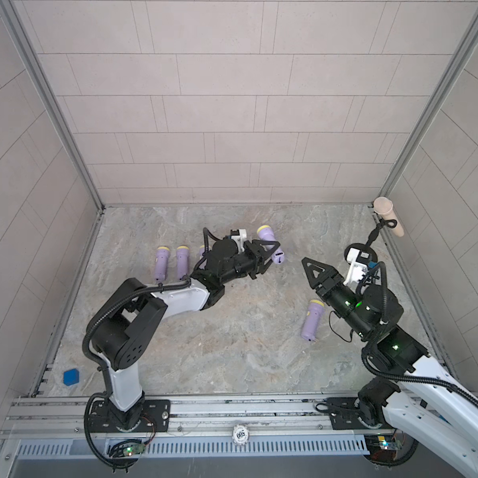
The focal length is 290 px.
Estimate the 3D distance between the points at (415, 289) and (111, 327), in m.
0.994
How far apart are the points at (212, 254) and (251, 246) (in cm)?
13.3
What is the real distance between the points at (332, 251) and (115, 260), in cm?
77.8
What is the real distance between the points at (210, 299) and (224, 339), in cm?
24.3
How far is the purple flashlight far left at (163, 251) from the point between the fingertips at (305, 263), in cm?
50.2
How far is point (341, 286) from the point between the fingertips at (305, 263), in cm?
10.4
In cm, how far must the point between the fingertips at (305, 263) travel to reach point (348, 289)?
11.6
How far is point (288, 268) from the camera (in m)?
1.022
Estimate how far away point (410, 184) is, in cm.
105.0
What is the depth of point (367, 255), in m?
0.642
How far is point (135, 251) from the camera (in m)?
1.058
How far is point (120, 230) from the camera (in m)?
1.125
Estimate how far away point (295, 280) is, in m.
0.993
